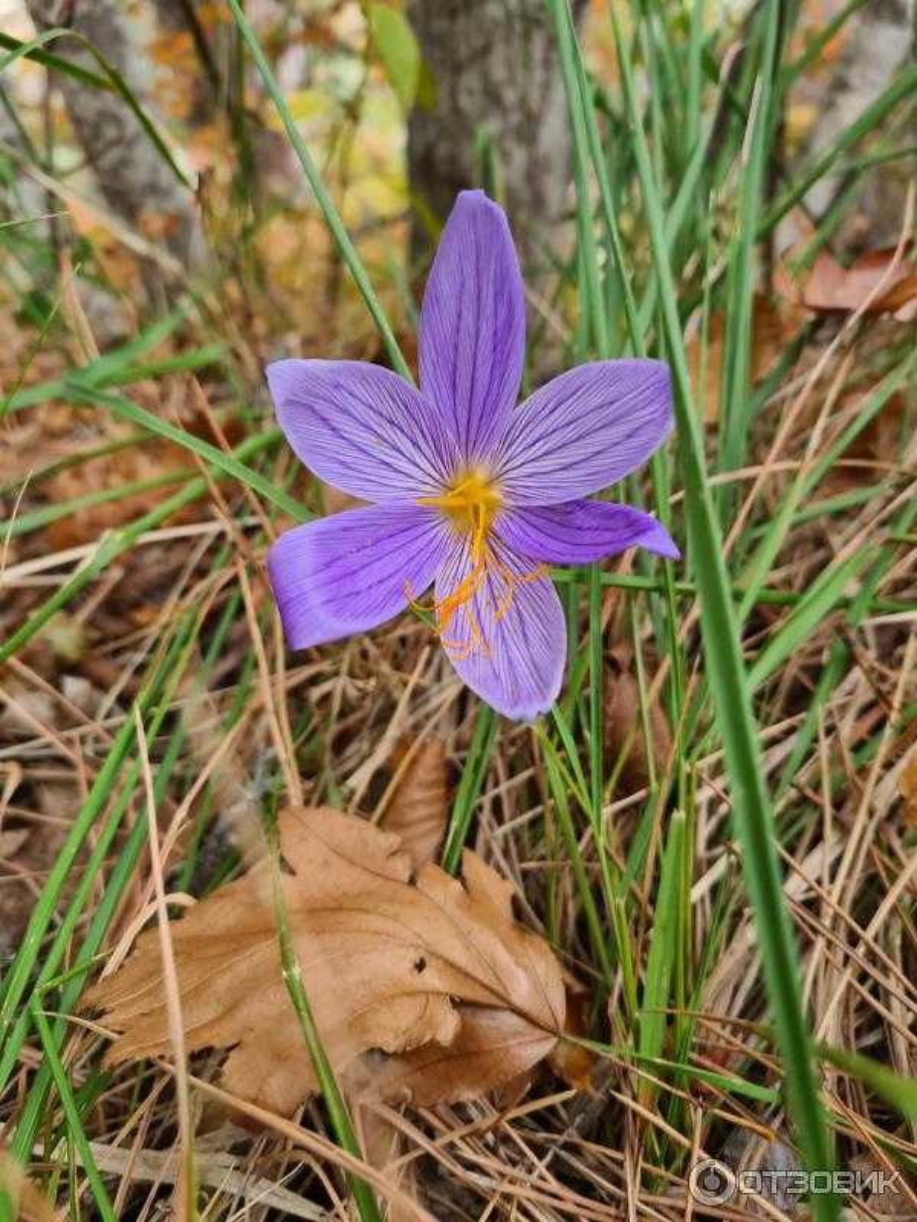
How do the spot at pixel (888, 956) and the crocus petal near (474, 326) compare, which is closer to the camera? Going with the crocus petal near (474, 326).
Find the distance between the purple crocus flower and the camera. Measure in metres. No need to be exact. Roughly 0.17 m from the viewpoint.
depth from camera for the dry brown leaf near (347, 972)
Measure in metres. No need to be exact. About 0.16 m.
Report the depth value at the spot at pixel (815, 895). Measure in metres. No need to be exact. About 0.18 m.
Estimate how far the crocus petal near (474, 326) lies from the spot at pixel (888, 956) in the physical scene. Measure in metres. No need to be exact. Best guess: 0.12 m.
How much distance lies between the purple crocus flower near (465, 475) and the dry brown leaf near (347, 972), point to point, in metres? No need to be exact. approx 0.08 m
